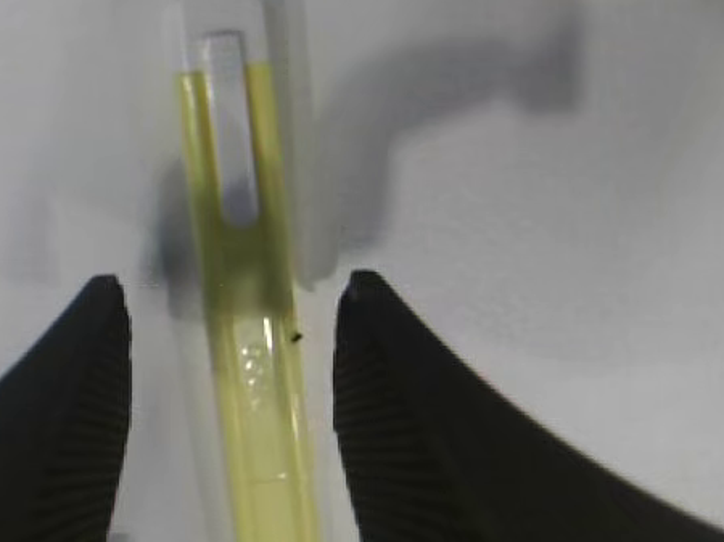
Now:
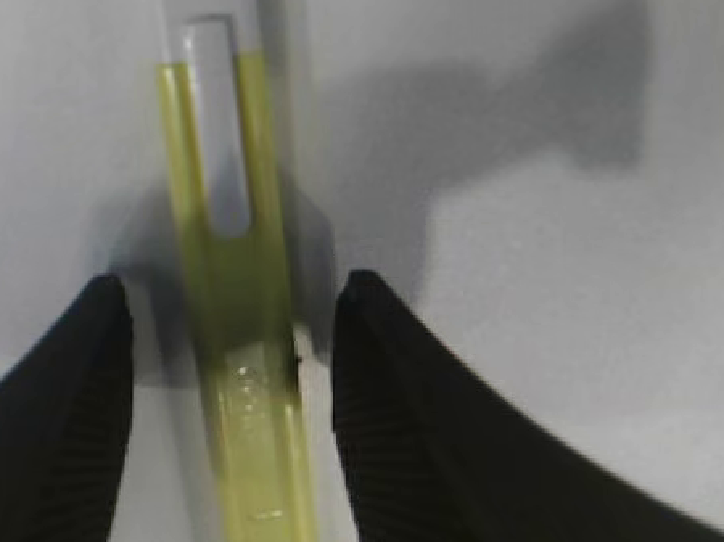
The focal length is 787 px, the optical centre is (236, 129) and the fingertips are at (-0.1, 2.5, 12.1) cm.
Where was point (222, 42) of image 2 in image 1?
[235, 53]
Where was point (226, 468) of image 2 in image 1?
[232, 435]
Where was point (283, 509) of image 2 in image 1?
[286, 471]
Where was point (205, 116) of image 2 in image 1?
[219, 118]
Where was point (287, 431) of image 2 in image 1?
[288, 399]
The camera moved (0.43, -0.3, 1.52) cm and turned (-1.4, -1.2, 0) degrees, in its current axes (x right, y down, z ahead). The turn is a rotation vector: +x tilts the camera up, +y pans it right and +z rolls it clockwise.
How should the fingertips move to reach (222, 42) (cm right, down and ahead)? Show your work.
Match in image 1: (235, 53)
Lens distortion: small
Without the rotation = (235, 53) rotated by (1.4, 1.2, 0) degrees = (252, 34)
Parallax in x = 252 - 222 = 30 px
Pixels from centre = 252 - 236 = 16 px
Depth = (focal length * move right - pixels from centre * move ahead) / parallax = (787 * 0.43 - 16 * 1.52) / 30 = (338.41 - 24.32) / 30 = 314.09 / 30 = 10.5 cm
Right of the camera = (x - centre x) * depth / focal length = (222 - 236) * 10.5 / 787 = -0.2 cm
Down from the camera = (y - centre y) * depth / focal length = (42 - 129) * 10.5 / 787 = -1.2 cm
From the fingertips = (right, down, depth) - fingertips = (-0.2, -1.2, 10.5) - (-0.1, 2.5, 12.1) = (-0.1, -3.7, -1.6) cm
If I closed now, would that point be between the fingertips? no
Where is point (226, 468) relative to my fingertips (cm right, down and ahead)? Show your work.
Match in image 1: (232, 435)
Lens distortion: small
Without the rotation = (232, 435) rotated by (1.4, 1.2, 0) degrees = (248, 413)
Parallax in y = 413 - 468 = -55 px
Pixels from centre = 413 - 129 = 284 px
Depth = (focal length * move down - pixels from centre * move ahead) / parallax = (787 * (-0.3) - 284 * 1.52) / (-55) = (-236.1 - 431.68) / (-55) = -667.78 / (-55) = 12.1 cm
Right of the camera = (x - centre x) * depth / focal length = (226 - 236) * 12.1 / 787 = -0.2 cm
Down from the camera = (y - centre y) * depth / focal length = (468 - 129) * 12.1 / 787 = 5.2 cm
From the fingertips = (right, down, depth) - fingertips = (-0.2, 5.2, 12.1) - (-0.1, 2.5, 12.1) = (-0.1, 2.7, 0.0) cm
If I closed now, would that point be between the fingertips? no
